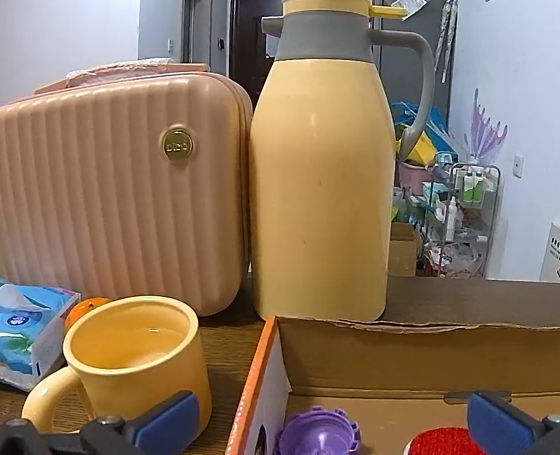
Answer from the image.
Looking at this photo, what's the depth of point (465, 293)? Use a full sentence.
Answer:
The range from the camera to point (465, 293) is 46 cm.
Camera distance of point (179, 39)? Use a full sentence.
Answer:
The distance between the lens and point (179, 39) is 307 cm.
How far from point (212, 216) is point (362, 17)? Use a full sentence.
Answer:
Point (362, 17) and point (212, 216) are 22 cm apart.
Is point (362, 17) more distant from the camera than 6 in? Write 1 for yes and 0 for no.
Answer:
1
